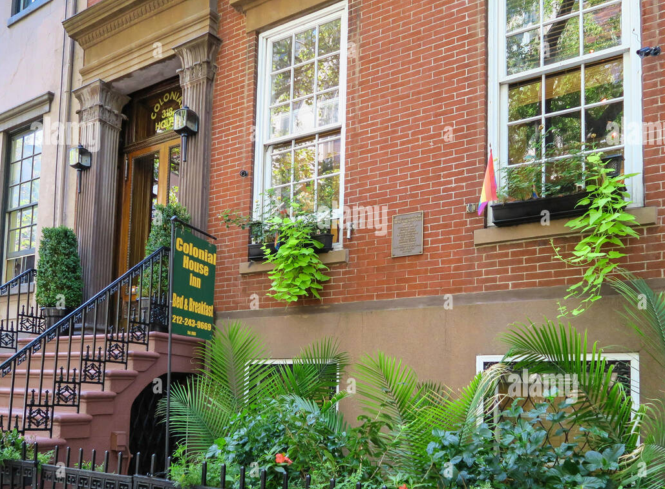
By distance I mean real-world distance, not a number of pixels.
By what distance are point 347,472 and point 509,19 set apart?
4285 mm

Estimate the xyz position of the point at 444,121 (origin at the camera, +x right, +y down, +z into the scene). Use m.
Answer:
(1.04, -1.14, 6.76)

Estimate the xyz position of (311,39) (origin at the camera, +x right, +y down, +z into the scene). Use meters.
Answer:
(-0.23, -2.30, 8.19)

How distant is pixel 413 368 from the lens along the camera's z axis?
657cm

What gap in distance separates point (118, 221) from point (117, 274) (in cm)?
75

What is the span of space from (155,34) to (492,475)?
24.5ft

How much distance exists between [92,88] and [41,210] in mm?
2010

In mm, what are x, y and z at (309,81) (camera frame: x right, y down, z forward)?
(-249, -1808, 8083)

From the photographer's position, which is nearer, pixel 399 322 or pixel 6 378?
pixel 399 322

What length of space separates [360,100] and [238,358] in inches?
113

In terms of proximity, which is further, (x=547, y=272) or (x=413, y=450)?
(x=547, y=272)

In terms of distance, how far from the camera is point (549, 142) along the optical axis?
618cm

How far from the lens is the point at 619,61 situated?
5900mm

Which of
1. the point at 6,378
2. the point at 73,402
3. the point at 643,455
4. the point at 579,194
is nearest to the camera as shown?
the point at 643,455

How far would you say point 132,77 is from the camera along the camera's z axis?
9950 millimetres

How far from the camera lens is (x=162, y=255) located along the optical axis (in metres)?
8.22

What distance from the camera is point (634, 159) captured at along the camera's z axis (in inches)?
220

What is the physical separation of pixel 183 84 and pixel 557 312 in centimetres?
559

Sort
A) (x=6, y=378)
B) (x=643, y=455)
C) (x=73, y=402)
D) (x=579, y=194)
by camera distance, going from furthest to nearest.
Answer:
(x=6, y=378) → (x=73, y=402) → (x=579, y=194) → (x=643, y=455)

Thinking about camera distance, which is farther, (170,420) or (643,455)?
(170,420)

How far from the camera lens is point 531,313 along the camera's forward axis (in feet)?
19.4

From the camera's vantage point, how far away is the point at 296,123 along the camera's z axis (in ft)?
26.6

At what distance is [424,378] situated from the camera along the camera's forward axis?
6462mm
